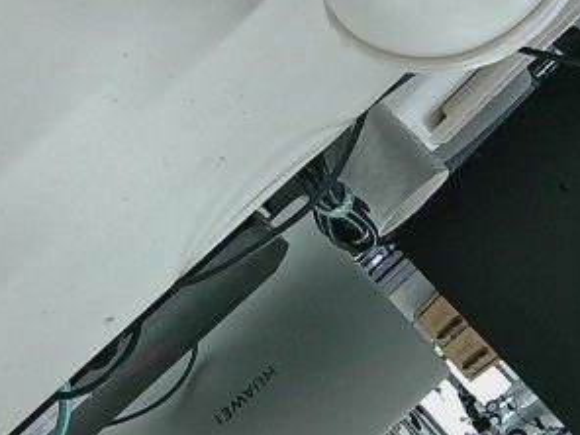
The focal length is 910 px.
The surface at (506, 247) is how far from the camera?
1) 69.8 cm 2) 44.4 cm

1

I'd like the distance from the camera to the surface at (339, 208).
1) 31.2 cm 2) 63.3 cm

2

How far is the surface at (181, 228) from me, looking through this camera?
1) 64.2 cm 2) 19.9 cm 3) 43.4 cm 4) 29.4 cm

3

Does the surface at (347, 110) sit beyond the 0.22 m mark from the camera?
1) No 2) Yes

2

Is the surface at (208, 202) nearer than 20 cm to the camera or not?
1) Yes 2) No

2

